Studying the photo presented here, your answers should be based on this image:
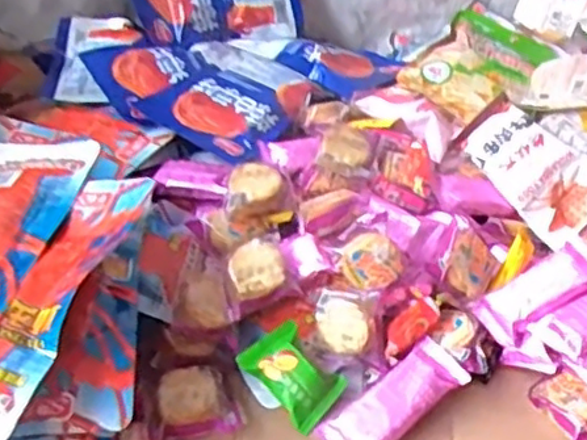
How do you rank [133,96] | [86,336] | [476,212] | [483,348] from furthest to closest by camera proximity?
[133,96] > [476,212] > [483,348] > [86,336]

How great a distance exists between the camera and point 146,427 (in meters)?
0.49

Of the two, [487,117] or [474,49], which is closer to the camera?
[487,117]

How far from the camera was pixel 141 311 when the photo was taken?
0.52 meters

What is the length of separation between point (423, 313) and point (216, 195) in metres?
0.19

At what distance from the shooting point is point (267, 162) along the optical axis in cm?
62.7

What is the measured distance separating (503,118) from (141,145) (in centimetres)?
30.6

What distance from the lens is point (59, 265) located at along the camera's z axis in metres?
0.50

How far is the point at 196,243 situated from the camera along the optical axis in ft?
1.86

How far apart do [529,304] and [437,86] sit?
0.24 m

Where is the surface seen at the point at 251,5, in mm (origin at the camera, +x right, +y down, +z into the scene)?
(-43, -221, 779)

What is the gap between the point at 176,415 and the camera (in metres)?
0.50

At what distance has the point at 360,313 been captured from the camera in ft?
1.72

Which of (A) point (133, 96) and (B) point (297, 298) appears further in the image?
(A) point (133, 96)

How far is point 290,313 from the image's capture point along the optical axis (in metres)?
0.57

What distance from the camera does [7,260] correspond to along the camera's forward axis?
503 mm

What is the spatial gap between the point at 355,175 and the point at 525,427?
22.2 cm

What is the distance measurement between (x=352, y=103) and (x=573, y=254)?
0.25 metres

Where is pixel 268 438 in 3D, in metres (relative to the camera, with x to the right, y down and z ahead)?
(-0.015, 0.140, 0.506)

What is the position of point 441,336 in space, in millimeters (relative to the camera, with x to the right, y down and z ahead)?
(104, 82, 534)

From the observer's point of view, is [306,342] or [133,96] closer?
[306,342]

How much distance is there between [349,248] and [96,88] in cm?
31.0

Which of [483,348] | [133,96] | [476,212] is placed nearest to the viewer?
[483,348]
